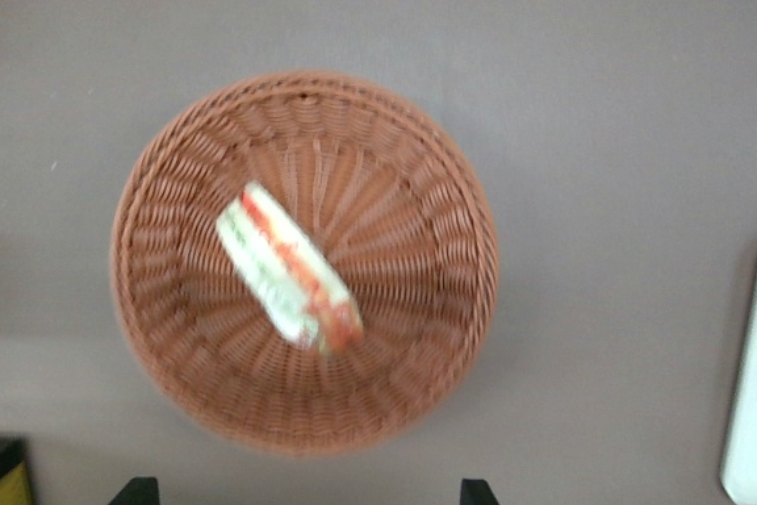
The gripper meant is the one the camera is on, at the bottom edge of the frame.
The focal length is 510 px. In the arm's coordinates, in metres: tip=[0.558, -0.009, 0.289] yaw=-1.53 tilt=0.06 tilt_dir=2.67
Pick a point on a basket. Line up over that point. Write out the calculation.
Basket: pixel (372, 180)
Where the gripper would land: (338, 346)
Error right in the image ~ 0.023 m
Error up in the image ~ 0.109 m
Image right, in the arm's axes = (cos(yaw), sin(yaw)) = (cos(-1.53), sin(-1.53)) = (0.041, -0.999)
Image up, in the arm's axes = (-sin(yaw), cos(yaw)) = (0.999, 0.041)
Move = error right * image right + error up * image up = 0.023 * (0.041, -0.999) + 0.109 * (0.999, 0.041) = (0.110, -0.019) m
New position = tip + move = (0.558, -0.009) + (0.110, -0.019) = (0.668, -0.028) m
Length of the move = sqrt(0.110**2 + (-0.019)**2) = 0.112 m
Lined up before moving (within 0.02 m)? 0.112 >= 0.02, so no
